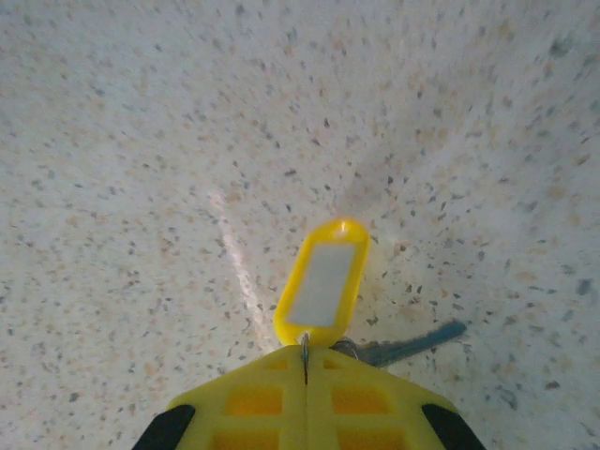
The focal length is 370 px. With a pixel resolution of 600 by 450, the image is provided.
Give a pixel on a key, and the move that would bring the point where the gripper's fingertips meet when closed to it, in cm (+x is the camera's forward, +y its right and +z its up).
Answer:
(412, 345), offset (2.2, 3.4, -0.2)

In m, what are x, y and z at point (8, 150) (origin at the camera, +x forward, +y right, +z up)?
(0.183, -0.147, 0.039)

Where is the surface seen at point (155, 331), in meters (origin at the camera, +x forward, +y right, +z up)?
(0.145, -0.058, -0.041)

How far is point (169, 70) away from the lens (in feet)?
0.512

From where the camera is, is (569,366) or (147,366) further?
(147,366)

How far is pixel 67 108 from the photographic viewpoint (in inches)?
6.80

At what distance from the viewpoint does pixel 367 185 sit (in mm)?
125

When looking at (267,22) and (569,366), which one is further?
(267,22)

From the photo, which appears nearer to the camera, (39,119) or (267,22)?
(267,22)

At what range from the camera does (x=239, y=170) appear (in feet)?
0.461

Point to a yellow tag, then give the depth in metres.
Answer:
[323,281], 0.112 metres

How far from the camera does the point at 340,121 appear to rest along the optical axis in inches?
5.12

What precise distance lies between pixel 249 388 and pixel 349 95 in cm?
10.2

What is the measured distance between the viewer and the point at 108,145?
162mm

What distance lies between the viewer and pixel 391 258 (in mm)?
120

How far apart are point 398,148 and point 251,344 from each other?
0.281ft

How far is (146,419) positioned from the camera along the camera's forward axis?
0.468 ft

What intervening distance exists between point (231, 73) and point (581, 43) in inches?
4.66

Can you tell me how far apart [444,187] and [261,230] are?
6.5 centimetres
